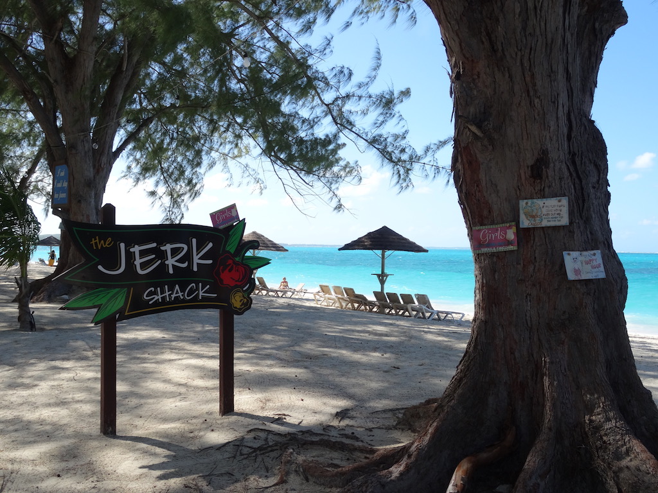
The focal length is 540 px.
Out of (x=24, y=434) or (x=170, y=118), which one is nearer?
(x=24, y=434)

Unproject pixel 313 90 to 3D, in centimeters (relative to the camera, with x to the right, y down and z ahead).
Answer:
(-21, -210, 726)

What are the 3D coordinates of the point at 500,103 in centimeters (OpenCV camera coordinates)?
(85, -71, 268)

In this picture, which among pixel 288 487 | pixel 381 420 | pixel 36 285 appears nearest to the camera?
pixel 288 487

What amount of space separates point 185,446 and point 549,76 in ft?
9.30

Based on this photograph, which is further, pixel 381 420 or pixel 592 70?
pixel 381 420

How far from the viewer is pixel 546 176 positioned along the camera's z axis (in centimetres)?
264

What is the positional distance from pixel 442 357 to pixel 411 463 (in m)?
3.67

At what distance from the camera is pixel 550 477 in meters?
2.35

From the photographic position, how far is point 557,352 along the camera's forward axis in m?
2.61

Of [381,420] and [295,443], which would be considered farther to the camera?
[381,420]

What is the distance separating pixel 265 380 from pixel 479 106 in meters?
3.02

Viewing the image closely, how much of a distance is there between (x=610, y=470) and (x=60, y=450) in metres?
2.86

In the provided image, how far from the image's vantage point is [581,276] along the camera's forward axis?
261 centimetres

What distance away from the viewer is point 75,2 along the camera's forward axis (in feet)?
30.8

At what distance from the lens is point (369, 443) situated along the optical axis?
10.8 ft

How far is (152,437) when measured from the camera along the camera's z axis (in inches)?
132

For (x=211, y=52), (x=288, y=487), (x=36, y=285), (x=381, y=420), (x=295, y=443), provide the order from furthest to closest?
(x=36, y=285) → (x=211, y=52) → (x=381, y=420) → (x=295, y=443) → (x=288, y=487)

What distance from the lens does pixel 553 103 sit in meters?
2.63

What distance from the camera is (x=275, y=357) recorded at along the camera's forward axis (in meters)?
5.63

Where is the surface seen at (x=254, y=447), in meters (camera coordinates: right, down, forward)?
(-0.43, 1.16, 3.10)

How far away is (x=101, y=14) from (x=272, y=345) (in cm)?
713

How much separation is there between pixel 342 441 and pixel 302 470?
1.87ft
